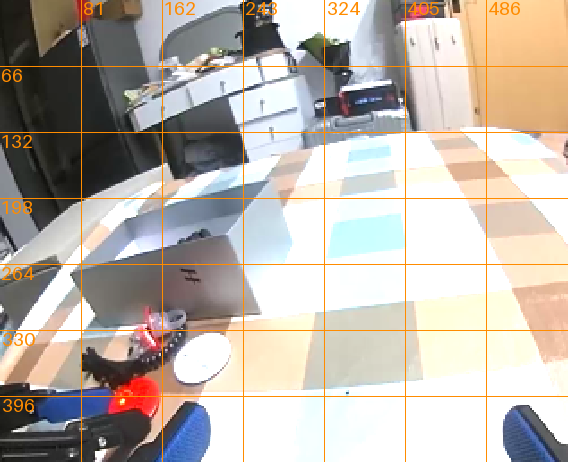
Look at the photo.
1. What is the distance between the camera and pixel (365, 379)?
161 millimetres.
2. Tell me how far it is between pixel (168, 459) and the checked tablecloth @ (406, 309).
Estimated: 163 millimetres.
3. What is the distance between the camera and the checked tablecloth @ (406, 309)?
The depth is 197 millimetres.
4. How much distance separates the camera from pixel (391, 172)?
Maybe 408 millimetres.
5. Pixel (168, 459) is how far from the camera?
Pixel (168, 459) sits about 76 millimetres away.
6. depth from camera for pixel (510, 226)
240 millimetres, roughly.
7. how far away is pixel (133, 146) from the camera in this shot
I'd say 1959 millimetres.
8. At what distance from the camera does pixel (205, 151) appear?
The depth is 2065 millimetres.
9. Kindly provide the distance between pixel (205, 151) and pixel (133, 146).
Looks like 455 millimetres.
